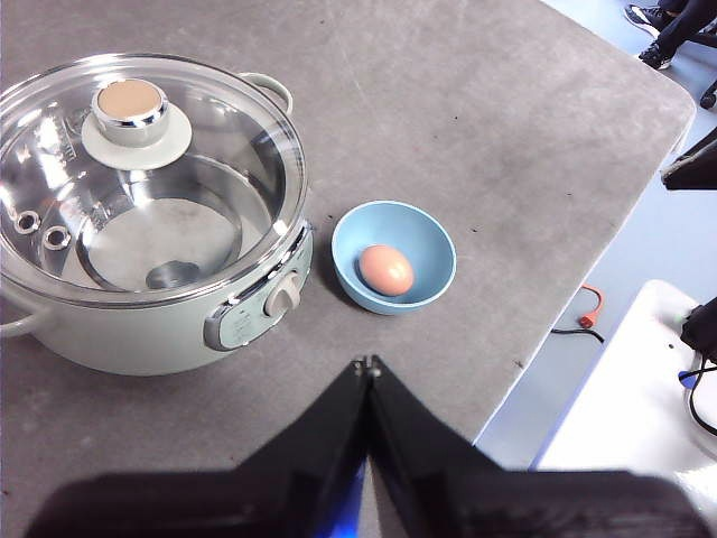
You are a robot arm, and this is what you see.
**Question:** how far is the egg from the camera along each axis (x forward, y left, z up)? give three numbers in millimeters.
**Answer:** (487, -19, -2)

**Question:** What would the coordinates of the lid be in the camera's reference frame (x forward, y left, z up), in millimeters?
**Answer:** (487, 160, 55)

